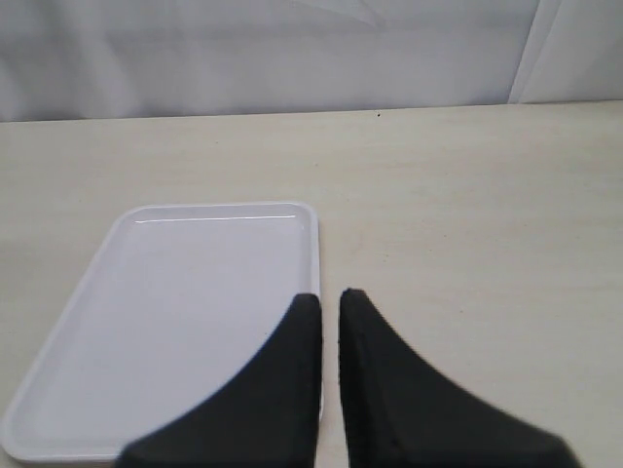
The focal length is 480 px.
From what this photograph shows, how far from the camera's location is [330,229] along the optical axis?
461mm

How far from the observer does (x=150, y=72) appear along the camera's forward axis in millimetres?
666

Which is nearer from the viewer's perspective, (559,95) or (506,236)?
(506,236)

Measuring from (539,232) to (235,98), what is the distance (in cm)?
44.2

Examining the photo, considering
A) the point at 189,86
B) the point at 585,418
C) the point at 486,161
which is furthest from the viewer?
the point at 189,86

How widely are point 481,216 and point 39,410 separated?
399mm

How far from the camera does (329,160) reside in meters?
0.576

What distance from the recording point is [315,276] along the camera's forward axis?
39.6 cm

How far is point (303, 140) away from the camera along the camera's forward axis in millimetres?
619

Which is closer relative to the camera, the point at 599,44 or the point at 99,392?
the point at 99,392

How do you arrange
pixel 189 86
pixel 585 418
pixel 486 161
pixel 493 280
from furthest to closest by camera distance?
pixel 189 86 > pixel 486 161 > pixel 493 280 > pixel 585 418

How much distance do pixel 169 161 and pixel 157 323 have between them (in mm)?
262

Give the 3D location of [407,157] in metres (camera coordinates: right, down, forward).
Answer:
(0.117, -0.069, 0.577)

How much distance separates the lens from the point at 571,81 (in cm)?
67.6

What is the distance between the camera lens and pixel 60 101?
69.2cm

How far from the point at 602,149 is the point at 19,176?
0.686 metres

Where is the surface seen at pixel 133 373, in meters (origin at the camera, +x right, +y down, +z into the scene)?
(-0.122, 0.110, 0.335)

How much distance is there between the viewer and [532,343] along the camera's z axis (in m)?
0.346

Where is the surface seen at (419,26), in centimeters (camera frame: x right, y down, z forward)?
(14.1, -24.4, 62.9)

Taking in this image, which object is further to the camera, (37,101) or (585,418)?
(37,101)

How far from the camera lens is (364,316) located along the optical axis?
10.0 centimetres

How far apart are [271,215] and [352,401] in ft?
1.291

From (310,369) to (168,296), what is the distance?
0.338m
